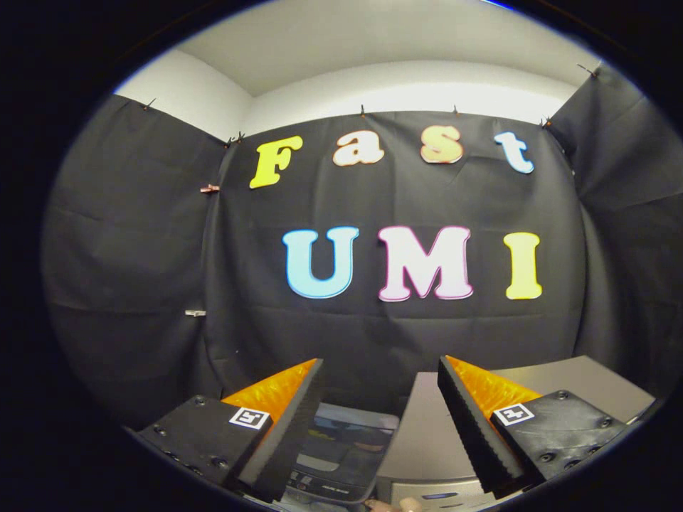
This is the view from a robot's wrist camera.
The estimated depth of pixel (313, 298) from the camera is 0.910 m.
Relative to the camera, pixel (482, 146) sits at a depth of 0.825 m.
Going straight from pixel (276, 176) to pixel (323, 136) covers 0.332 m.
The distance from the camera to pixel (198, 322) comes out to 0.993 m.
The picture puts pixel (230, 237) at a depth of 1.078 m.
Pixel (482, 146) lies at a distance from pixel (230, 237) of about 1.308 m.
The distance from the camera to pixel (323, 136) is 1.063 m.
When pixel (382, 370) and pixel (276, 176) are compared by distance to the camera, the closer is pixel (382, 370).
